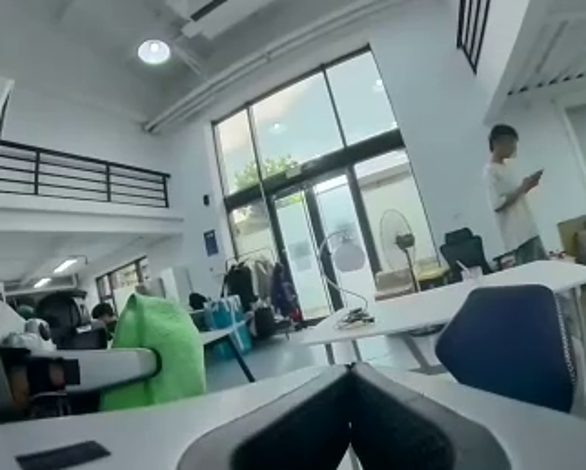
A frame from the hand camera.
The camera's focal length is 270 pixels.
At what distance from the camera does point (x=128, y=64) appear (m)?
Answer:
4.87 m, roughly.
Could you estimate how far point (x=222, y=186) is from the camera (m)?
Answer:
The depth is 5.67 m.
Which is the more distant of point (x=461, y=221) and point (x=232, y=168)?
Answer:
Point (x=232, y=168), I'd say.
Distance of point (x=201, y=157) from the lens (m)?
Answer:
It's 5.63 m away.
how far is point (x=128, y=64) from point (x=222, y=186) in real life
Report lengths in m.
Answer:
Close to 3.24 m.
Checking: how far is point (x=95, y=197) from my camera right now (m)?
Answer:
Approximately 4.57 m.
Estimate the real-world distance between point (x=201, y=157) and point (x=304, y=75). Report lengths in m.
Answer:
The distance is about 2.64 m.
